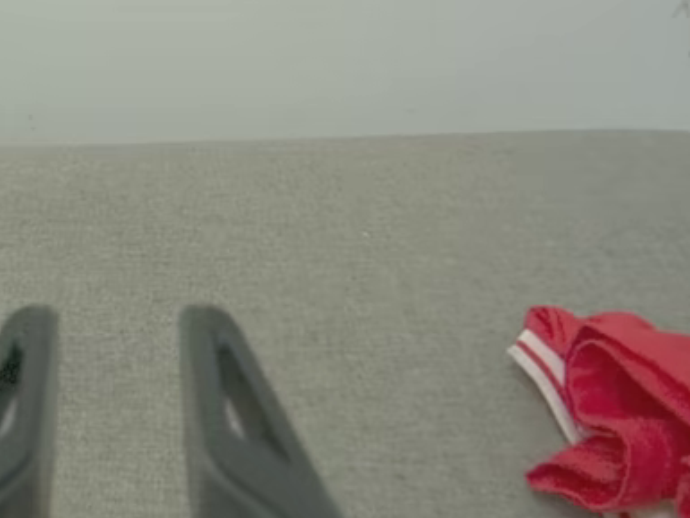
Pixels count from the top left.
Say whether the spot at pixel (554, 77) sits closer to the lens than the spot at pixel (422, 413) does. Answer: No
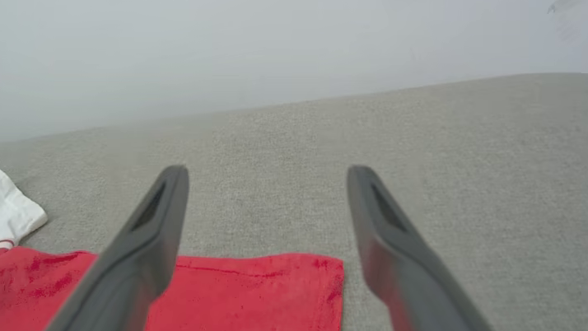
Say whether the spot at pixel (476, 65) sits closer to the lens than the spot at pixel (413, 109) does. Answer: No
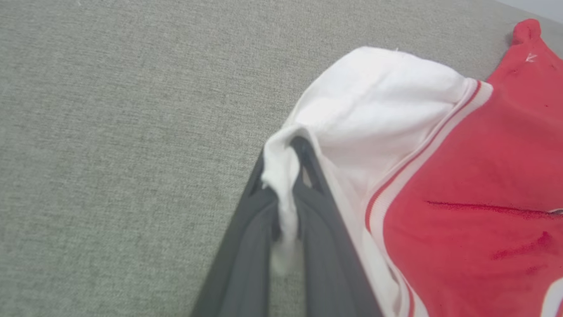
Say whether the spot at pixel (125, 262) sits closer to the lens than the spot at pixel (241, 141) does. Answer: Yes
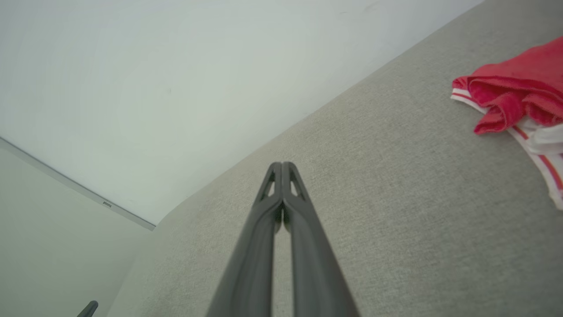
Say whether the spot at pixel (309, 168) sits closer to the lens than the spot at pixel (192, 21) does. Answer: Yes
